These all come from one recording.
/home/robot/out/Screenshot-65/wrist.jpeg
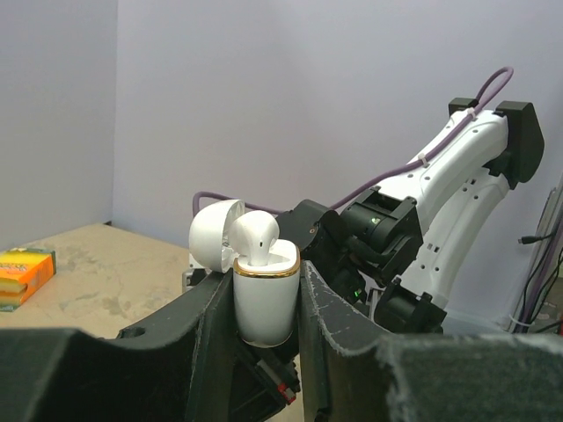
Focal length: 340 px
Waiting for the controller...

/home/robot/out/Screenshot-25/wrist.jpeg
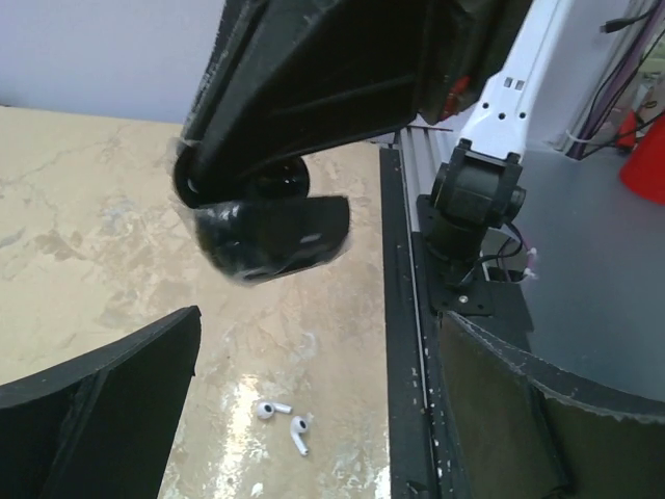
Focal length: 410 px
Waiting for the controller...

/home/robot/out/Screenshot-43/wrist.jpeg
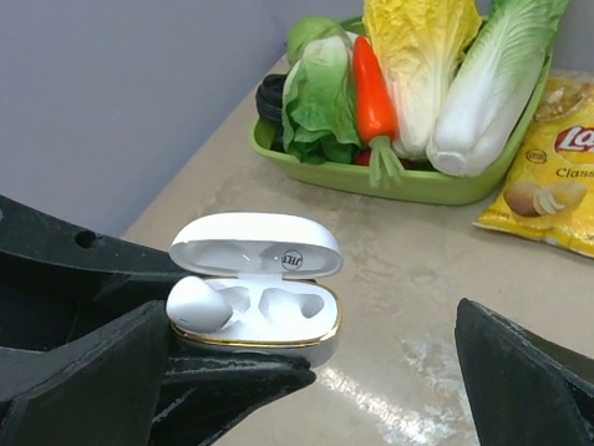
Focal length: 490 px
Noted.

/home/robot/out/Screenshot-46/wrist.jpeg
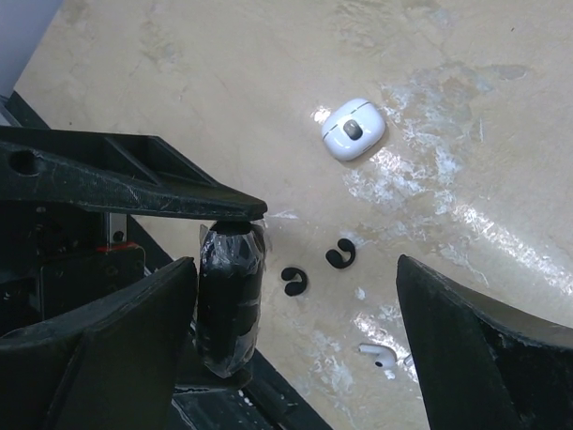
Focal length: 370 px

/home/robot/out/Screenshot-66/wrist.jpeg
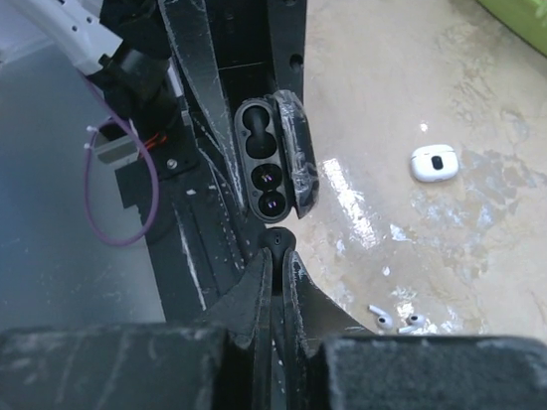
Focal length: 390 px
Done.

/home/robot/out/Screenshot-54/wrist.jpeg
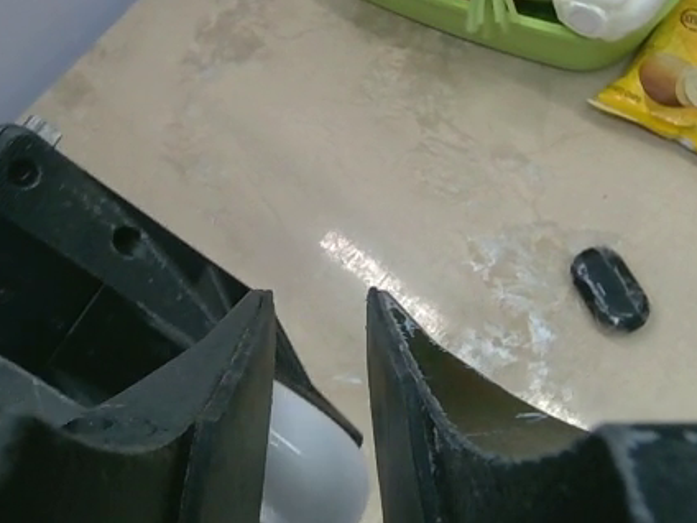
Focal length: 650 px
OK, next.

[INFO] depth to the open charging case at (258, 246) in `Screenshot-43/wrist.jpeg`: 14.7 centimetres
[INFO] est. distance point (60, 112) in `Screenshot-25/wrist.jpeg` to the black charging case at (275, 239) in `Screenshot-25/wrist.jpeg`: 73.1 centimetres
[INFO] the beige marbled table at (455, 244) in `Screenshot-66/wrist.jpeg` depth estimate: 43.9 centimetres
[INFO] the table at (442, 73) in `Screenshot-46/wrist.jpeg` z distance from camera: 31.5 centimetres
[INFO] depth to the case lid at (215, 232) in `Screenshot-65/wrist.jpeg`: 10.7 centimetres
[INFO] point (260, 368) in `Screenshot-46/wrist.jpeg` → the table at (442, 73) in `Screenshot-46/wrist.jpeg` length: 31.5 centimetres
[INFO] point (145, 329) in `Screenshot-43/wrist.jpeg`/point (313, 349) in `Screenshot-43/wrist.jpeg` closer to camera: point (145, 329) in `Screenshot-43/wrist.jpeg`
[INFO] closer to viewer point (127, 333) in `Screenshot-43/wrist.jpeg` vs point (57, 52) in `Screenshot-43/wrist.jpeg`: point (127, 333) in `Screenshot-43/wrist.jpeg`
